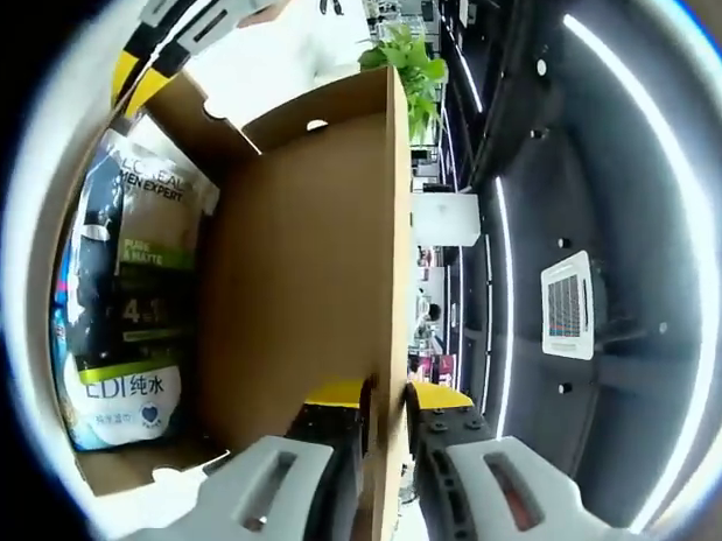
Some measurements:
### Camera distance of the green plant located at (400, 63)?
Relative to the camera, the green plant located at (400, 63) sits at a depth of 385 mm.

### the depth at the spot at (558, 302)?
The photo places the spot at (558, 302) at a depth of 1903 mm.

### I want the one farther from the camera, the lid located at (302, 255) or the spot at (390, 309).
Between the lid located at (302, 255) and the spot at (390, 309), the one lying at greater depth is the lid located at (302, 255).

### Give the depth of the spot at (345, 352) relative to the camera.
Measured from the camera, the spot at (345, 352) is 134 mm away.

